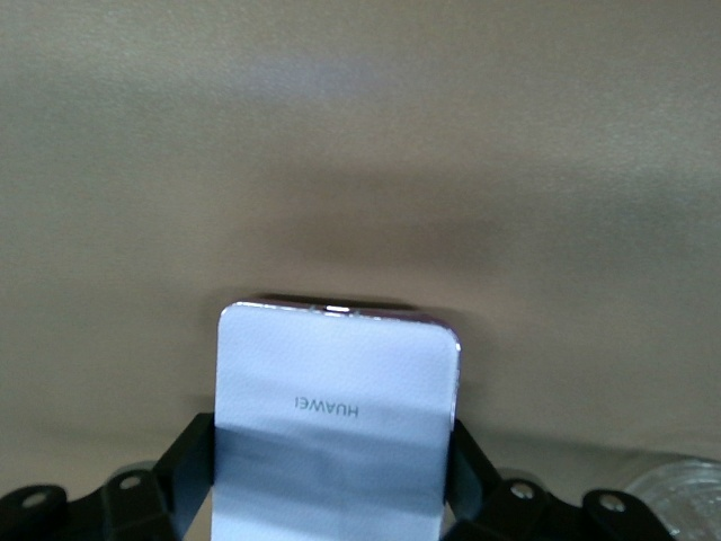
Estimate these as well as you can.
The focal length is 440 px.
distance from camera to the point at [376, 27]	4.8 in
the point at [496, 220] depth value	5.4 in
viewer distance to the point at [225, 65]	5.0 in
